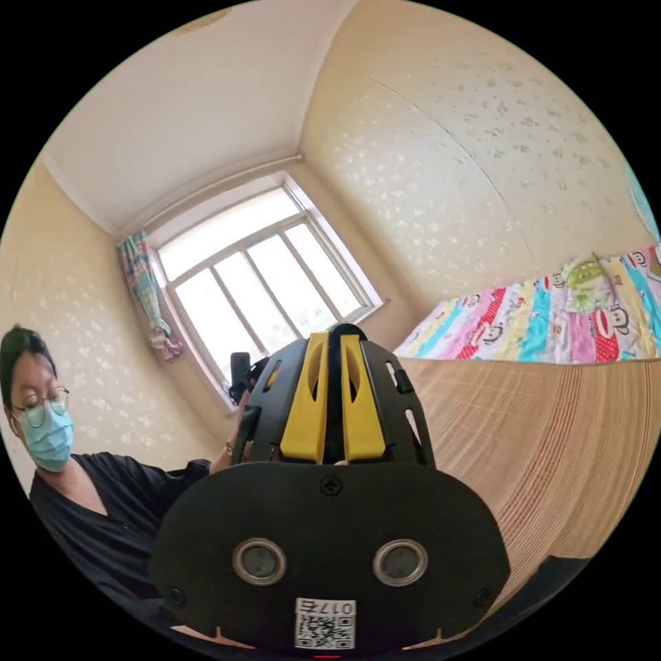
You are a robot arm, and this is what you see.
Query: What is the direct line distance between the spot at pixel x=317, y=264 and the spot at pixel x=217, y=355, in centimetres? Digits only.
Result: 158.8
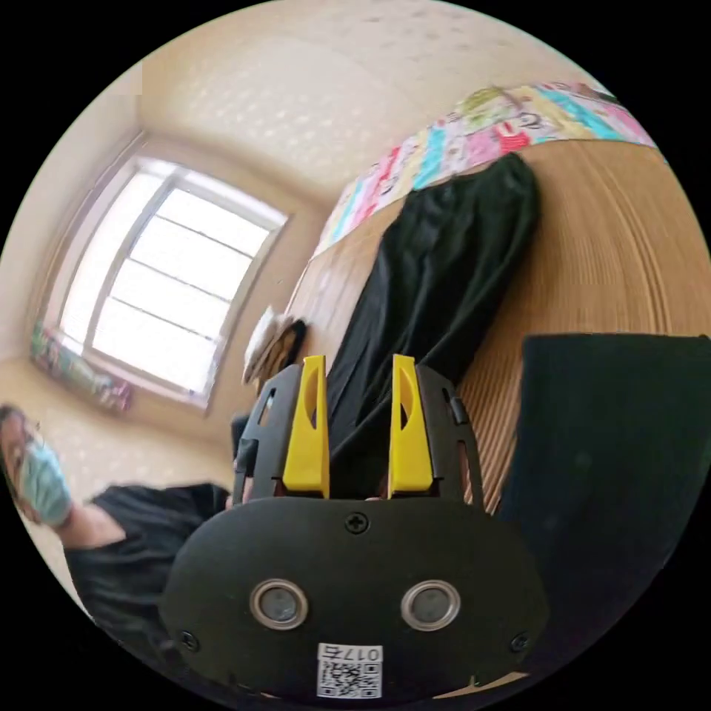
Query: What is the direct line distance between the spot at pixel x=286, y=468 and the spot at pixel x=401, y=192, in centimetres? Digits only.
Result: 98.1
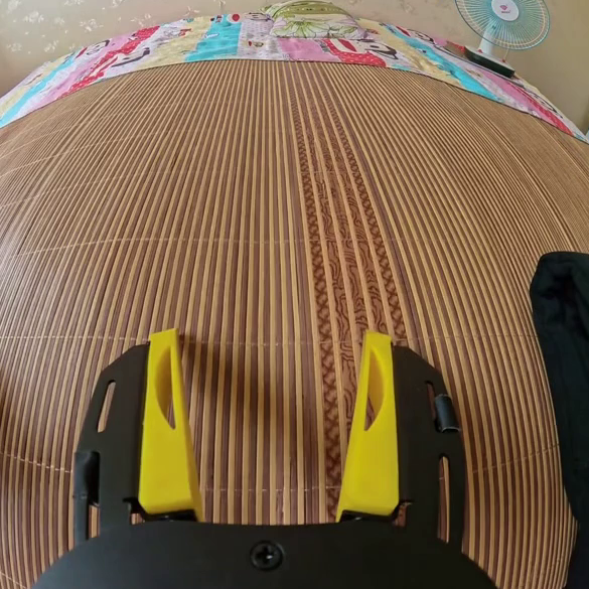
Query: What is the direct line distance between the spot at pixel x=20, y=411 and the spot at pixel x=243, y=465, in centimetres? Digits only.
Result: 13.8
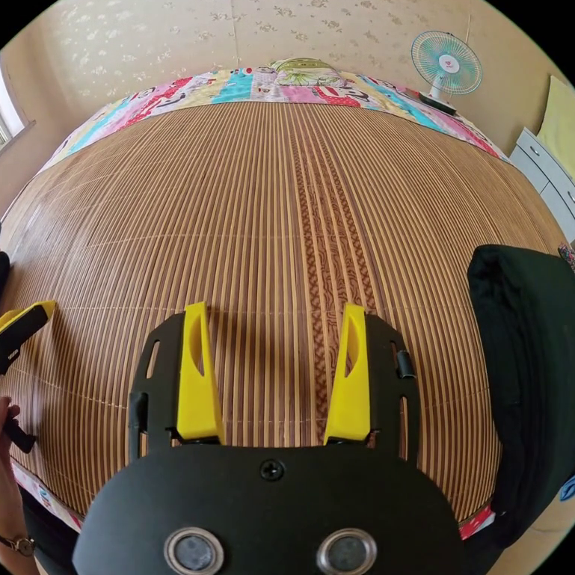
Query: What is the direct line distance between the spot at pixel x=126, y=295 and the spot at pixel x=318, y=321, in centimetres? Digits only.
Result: 15.1
